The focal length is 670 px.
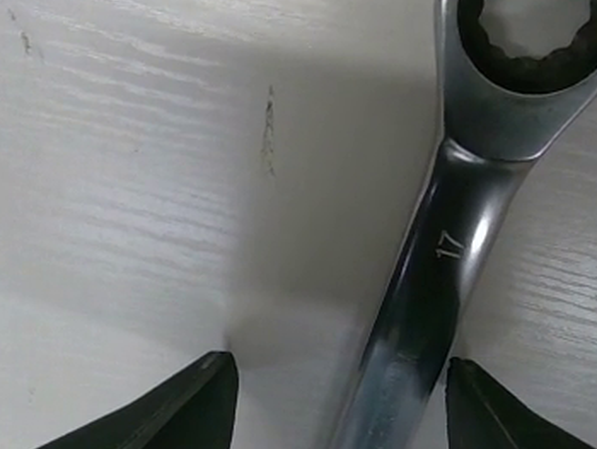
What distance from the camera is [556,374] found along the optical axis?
5.50 inches

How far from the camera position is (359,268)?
13.5cm

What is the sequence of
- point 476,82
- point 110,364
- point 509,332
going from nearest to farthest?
1. point 476,82
2. point 509,332
3. point 110,364

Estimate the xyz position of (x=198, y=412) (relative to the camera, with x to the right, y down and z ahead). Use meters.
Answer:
(-0.017, 0.033, 0.116)

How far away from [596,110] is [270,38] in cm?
5.8

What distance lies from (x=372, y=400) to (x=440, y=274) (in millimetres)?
34

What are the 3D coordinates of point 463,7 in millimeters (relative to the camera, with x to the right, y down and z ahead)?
(27, -35, 109)

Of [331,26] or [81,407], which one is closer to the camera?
[331,26]

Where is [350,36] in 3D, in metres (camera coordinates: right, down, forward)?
(0.009, -0.031, 0.116)

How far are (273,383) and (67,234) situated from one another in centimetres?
5.4

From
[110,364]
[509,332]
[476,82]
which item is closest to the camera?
[476,82]

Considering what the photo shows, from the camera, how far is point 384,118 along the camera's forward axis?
0.12m

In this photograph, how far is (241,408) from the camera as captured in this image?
15.7 cm

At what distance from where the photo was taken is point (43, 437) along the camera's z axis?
17.2 centimetres

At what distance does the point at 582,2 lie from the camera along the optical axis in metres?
0.11

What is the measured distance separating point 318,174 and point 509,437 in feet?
0.20

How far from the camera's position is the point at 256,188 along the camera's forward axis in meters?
0.13

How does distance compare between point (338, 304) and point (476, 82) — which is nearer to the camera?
point (476, 82)

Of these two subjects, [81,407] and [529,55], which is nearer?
[529,55]

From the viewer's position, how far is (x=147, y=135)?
13.1 cm

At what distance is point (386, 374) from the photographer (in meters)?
0.14

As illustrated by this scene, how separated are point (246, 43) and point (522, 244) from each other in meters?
0.06
